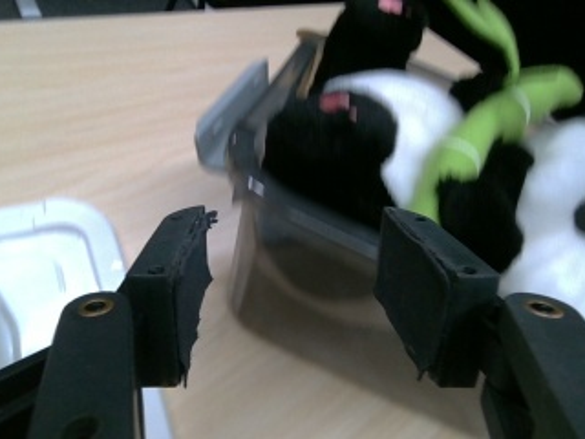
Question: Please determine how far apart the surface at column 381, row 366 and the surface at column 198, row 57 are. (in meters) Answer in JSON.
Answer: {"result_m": 0.356}

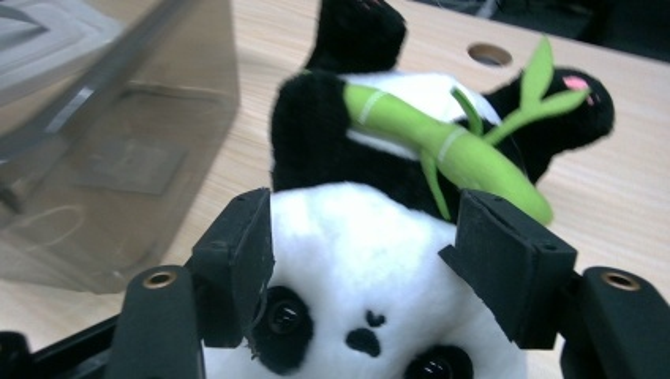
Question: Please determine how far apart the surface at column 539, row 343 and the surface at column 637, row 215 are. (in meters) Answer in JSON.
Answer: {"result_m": 0.259}

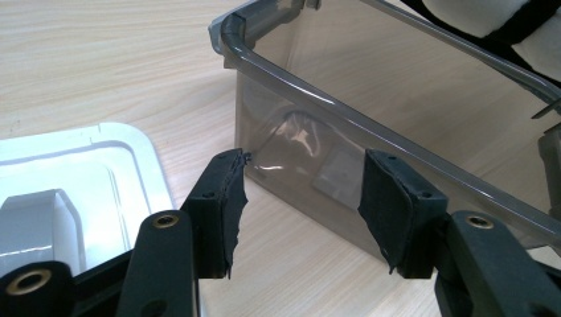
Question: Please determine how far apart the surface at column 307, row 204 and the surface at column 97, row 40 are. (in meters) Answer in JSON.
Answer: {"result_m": 0.300}

